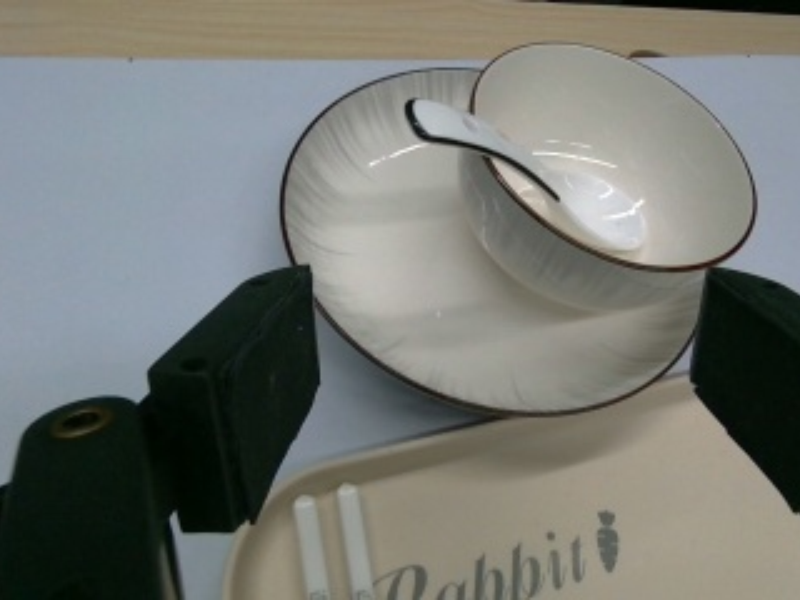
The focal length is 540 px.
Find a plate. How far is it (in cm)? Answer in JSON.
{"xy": [503, 353], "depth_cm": 22.0}
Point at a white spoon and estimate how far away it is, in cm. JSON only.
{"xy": [598, 206], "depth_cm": 24.0}
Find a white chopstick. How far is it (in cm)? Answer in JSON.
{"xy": [306, 506], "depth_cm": 17.2}
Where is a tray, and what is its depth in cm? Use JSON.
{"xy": [611, 503], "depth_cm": 20.0}
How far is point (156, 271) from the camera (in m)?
0.214
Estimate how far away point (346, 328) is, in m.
0.193
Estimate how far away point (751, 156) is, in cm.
33.7
